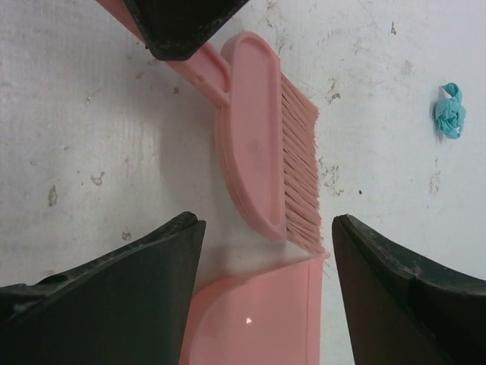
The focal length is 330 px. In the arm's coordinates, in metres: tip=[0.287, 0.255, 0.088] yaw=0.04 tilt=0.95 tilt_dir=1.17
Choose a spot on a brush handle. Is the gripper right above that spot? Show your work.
Brush handle: at (204, 70)
Going straight down, the gripper lands at: (258, 220)
Offset right in the picture ~ -0.028 m
Offset up in the picture ~ 0.064 m
Picture right, in the arm's axes = (cos(yaw), sin(yaw)) = (cos(0.04), sin(0.04)) = (0.999, 0.040)
Picture up, in the arm's axes = (-sin(yaw), cos(yaw)) = (-0.040, 0.999)
Move = offset right * picture right + offset up * picture up = -0.028 * (0.999, 0.040) + 0.064 * (-0.040, 0.999) = (-0.031, 0.063) m
New position = tip + move = (0.287, 0.255) + (-0.031, 0.063) = (0.256, 0.318) m
Distance to move = sqrt((-0.031)**2 + 0.063**2) = 0.070 m
Lined up (within 0.02 m)? 0.070 >= 0.02, so no
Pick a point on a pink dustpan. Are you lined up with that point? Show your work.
Pink dustpan: at (254, 317)
Going straight down, the gripper lands at: (258, 220)
Offset right in the picture ~ 0.038 m
Offset up in the picture ~ -0.087 m
Picture right, in the arm's axes = (cos(yaw), sin(yaw)) = (cos(0.04), sin(0.04)) = (0.999, 0.040)
Picture up, in the arm's axes = (-sin(yaw), cos(yaw)) = (-0.040, 0.999)
Move = offset right * picture right + offset up * picture up = 0.038 * (0.999, 0.040) + (-0.087) * (-0.040, 0.999) = (0.041, -0.085) m
New position = tip + move = (0.287, 0.255) + (0.041, -0.085) = (0.328, 0.170) m
Distance to move = sqrt(0.041**2 + (-0.085)**2) = 0.094 m
Lined up (within 0.02 m)? 0.094 >= 0.02, so no
